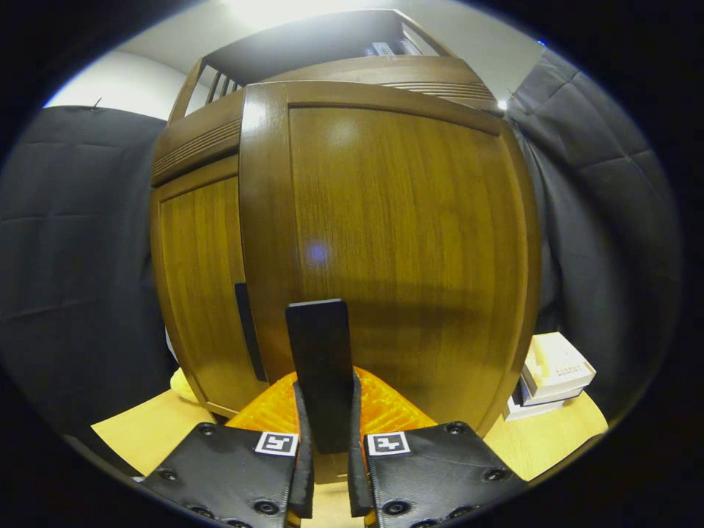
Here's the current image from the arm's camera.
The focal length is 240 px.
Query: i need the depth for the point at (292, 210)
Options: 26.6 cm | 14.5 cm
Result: 14.5 cm
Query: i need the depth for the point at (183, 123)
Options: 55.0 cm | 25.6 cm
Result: 25.6 cm
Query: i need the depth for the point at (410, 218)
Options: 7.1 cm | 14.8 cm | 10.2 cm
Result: 14.8 cm
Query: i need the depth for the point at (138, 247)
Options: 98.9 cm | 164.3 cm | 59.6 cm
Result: 59.6 cm
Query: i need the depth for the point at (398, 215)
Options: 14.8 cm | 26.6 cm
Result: 14.8 cm
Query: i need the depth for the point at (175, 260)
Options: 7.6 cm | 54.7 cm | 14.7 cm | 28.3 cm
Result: 28.3 cm
